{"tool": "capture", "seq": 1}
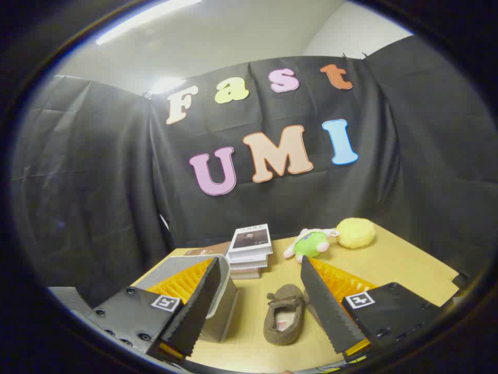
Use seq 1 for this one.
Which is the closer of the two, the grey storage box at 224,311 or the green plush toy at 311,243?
The grey storage box.
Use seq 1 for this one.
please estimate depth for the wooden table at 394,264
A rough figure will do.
35 cm.
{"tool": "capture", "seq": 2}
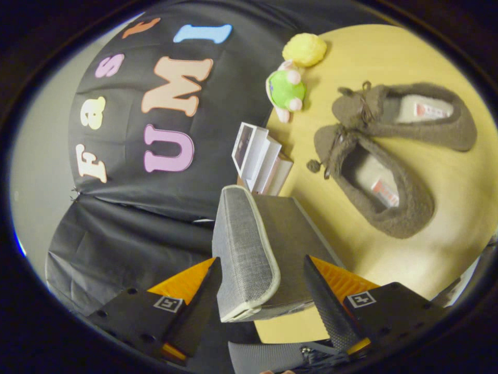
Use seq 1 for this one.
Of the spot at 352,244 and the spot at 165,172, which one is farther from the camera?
The spot at 165,172.
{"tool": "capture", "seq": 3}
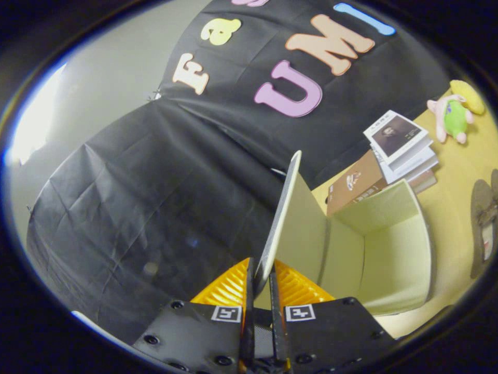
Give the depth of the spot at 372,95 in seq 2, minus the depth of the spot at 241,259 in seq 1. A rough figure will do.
-45 cm.
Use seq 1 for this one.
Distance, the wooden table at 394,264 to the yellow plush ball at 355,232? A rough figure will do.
24 cm.
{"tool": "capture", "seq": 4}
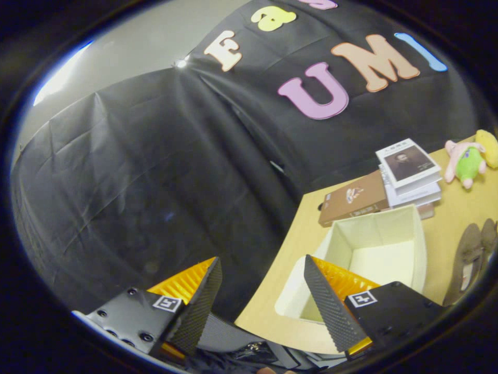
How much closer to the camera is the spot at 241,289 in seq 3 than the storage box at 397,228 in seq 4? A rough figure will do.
18 cm.
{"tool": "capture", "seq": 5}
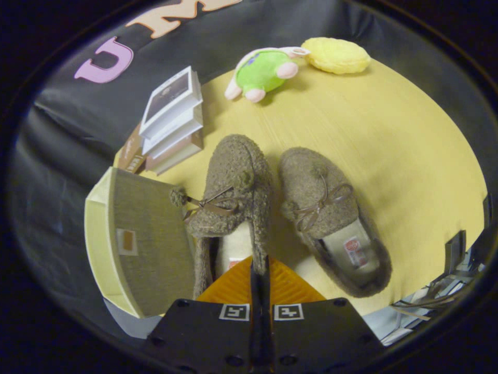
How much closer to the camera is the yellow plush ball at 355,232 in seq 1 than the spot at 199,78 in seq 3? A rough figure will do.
34 cm.
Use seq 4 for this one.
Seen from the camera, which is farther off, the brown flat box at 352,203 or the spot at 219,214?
The spot at 219,214.
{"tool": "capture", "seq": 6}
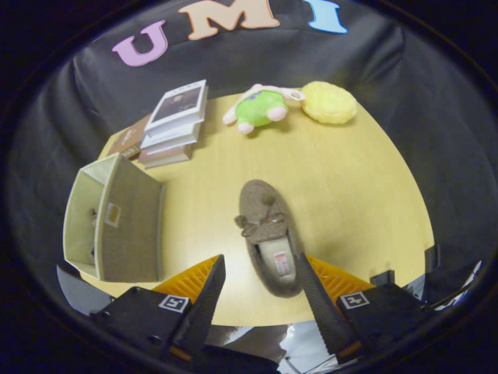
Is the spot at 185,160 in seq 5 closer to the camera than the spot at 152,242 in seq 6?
No.
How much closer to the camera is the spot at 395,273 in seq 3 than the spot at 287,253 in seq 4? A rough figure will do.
42 cm.
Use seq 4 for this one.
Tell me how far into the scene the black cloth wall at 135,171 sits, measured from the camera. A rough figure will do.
57 cm.
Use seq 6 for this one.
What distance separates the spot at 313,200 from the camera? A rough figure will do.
33 cm.
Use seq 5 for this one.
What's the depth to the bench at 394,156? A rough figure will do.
20 cm.
